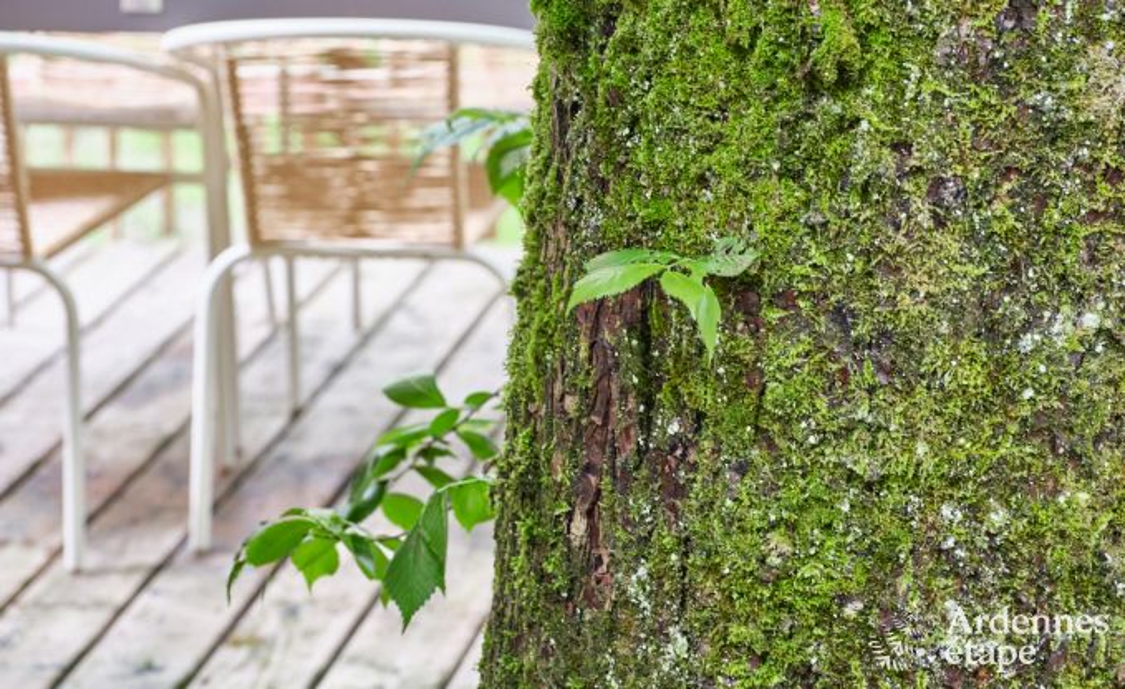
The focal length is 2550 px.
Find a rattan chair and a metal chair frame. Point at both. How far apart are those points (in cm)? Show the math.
Rattan chair: at (328, 163), depth ≈ 347.0 cm
Metal chair frame: at (292, 247), depth ≈ 353.9 cm
Gap across the image ≈ 12.6 cm
Depth gap = 353.9 - 347.0 = 6.9 cm
Straight-line distance = √(gap across the image² + depth gap²) = √(12.6² + 6.9²) = 14.4 cm
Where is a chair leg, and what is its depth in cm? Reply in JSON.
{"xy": [72, 429], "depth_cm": 357.0}
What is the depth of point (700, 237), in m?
2.012
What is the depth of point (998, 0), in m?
1.929
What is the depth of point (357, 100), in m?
3.408
